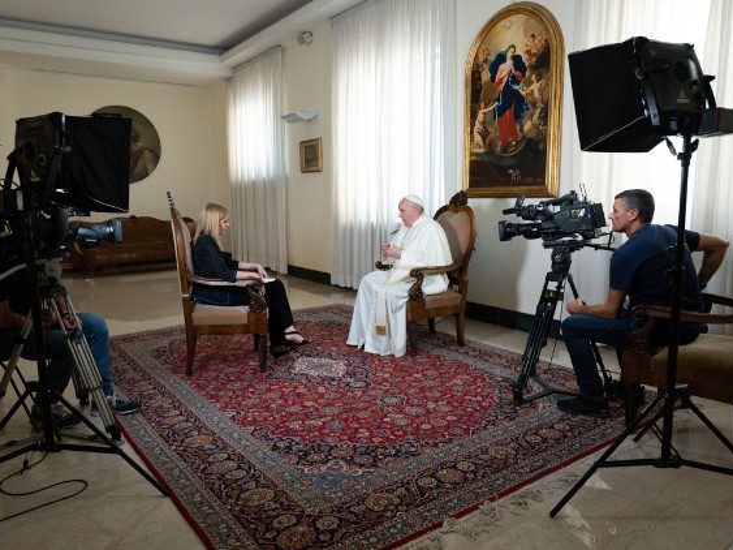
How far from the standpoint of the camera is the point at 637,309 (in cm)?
240

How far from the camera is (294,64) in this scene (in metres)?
7.14

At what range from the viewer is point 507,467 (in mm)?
2351

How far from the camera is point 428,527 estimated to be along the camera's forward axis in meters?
1.94

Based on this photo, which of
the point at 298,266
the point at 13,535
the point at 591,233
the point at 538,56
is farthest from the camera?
the point at 298,266

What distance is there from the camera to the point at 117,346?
167 inches

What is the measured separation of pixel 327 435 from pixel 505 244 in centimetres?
264

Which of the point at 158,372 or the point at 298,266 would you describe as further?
the point at 298,266

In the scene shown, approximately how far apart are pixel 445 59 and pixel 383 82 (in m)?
0.86

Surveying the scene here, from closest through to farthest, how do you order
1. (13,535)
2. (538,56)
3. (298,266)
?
(13,535)
(538,56)
(298,266)

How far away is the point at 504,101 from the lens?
4502 mm

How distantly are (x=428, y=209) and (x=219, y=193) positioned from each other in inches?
221

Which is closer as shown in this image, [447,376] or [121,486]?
[121,486]

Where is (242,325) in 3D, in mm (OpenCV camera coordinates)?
(-798, 323, 3579)

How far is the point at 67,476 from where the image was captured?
2296mm

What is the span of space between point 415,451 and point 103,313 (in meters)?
4.17

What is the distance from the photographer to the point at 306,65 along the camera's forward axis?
22.7 ft

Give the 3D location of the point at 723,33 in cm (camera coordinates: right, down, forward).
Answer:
(201, -136, 320)

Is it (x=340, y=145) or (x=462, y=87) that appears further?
(x=340, y=145)

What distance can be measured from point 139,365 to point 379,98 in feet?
11.5

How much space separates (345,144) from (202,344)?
9.79 feet

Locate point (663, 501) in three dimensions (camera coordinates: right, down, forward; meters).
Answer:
(1.10, 0.84, 2.11)

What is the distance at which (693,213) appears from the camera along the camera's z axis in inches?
135
